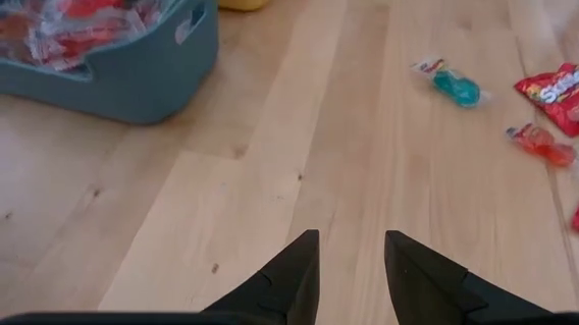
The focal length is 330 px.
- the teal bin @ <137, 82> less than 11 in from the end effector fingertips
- Yes.
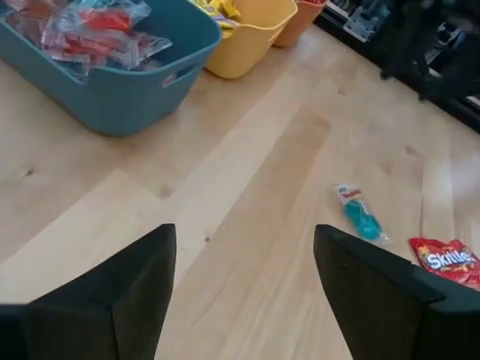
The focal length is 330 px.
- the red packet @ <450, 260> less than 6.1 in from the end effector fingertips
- No.
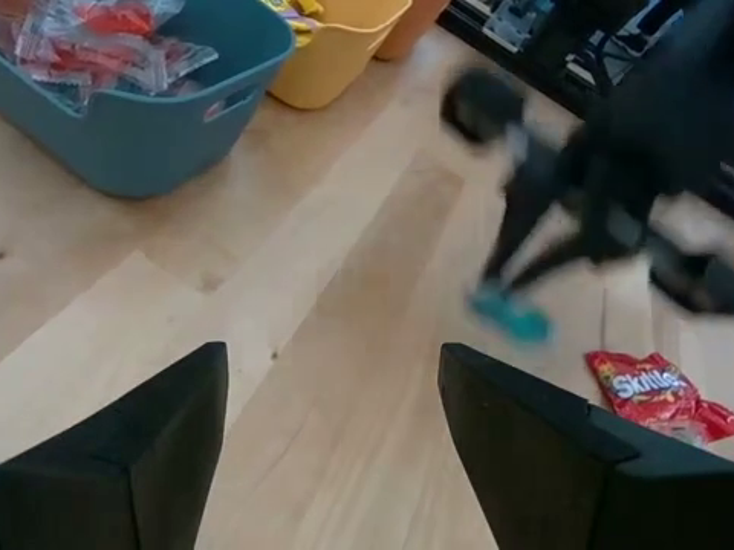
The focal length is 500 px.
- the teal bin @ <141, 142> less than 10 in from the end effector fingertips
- Yes.
